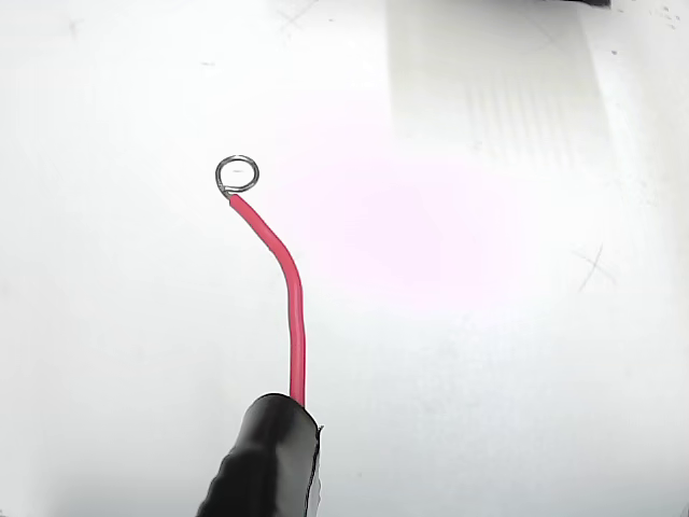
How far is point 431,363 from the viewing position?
244 millimetres

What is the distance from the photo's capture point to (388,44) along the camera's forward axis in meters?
0.302

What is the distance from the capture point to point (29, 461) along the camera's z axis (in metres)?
0.224

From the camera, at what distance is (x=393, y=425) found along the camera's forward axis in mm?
235

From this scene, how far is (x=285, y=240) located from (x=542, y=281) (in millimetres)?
92

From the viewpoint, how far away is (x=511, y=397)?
23.9cm

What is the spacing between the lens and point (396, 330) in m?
0.249

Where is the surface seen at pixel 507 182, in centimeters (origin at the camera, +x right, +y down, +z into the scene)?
(5.4, -3.0, 27.4)

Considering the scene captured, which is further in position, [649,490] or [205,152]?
[205,152]

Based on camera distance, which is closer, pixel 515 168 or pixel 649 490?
pixel 649 490

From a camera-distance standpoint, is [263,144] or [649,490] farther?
[263,144]

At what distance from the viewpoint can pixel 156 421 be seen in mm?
233

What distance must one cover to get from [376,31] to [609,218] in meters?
0.126

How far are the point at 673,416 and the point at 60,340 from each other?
0.220 m

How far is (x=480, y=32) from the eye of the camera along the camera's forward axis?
307 mm

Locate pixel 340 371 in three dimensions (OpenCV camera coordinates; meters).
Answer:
(-0.008, 0.036, 0.242)

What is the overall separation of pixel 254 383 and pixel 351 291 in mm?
46

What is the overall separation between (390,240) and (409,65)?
3.23 inches

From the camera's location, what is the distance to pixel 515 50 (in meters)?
0.303

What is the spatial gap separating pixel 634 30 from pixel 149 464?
0.916 ft

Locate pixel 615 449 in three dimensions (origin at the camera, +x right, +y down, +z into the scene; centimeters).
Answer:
(8.5, 6.4, 23.1)
